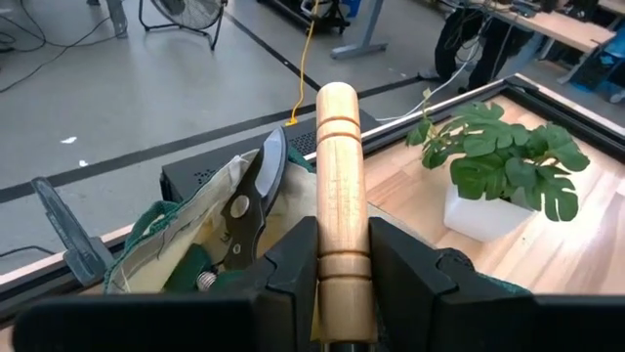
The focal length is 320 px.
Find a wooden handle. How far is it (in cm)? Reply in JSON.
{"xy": [346, 286], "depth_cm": 9.1}
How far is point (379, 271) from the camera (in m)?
0.091
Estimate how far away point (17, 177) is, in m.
1.252
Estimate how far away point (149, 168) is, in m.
1.435
